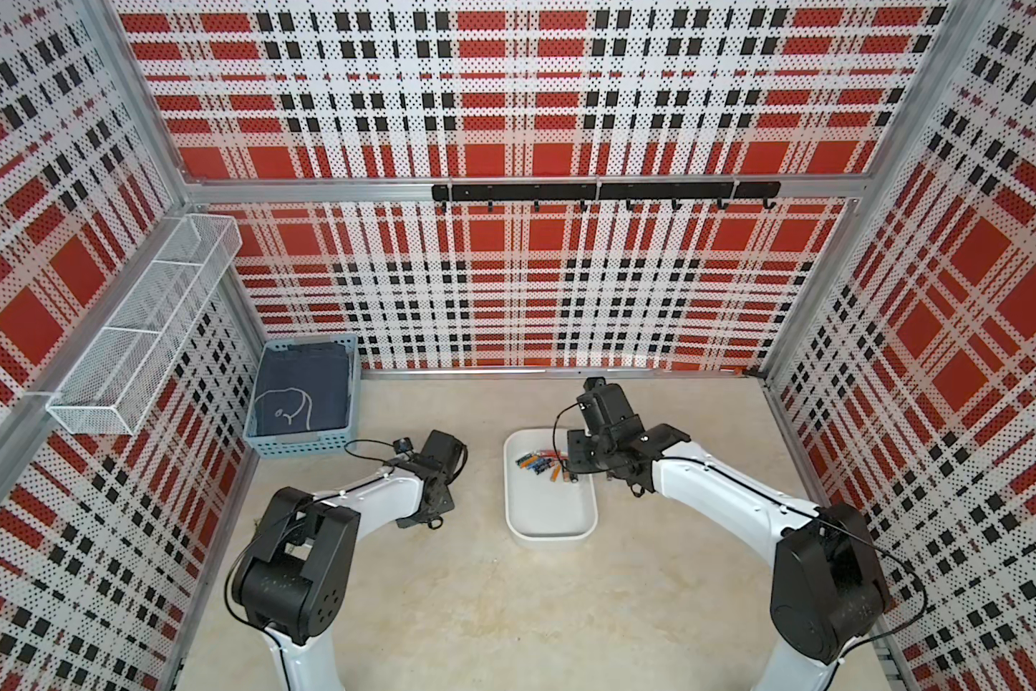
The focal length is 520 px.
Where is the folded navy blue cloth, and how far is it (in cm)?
(301, 389), 109.5 cm
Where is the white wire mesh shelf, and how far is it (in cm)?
(117, 380), 70.3 cm
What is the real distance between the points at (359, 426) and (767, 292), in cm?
92.3
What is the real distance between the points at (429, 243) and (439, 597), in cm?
66.4
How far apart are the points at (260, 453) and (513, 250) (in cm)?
65.7
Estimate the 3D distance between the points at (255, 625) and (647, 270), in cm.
93.9
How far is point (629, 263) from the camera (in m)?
1.07
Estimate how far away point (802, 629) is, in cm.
49.3
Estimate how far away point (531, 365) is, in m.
1.30
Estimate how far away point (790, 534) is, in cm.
49.0
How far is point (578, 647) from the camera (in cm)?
84.7
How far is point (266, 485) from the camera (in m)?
1.06
